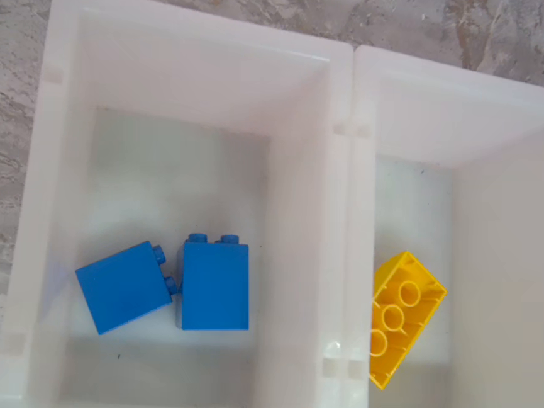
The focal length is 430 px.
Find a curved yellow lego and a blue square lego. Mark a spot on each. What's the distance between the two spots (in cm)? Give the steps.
Curved yellow lego: at (410, 294), depth: about 23.2 cm
Blue square lego: at (126, 286), depth: about 20.7 cm
Gap in the image plane: about 15.1 cm
Depth gap = 23.2 - 20.7 = 2.5 cm
Straight-line distance = sqrt(gap in the image plane^2 + depth gap^2) = sqrt(15.1^2 + 2.5^2) = 15.3 cm
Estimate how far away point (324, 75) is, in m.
0.177
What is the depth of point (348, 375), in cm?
15.9
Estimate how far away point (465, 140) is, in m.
0.228
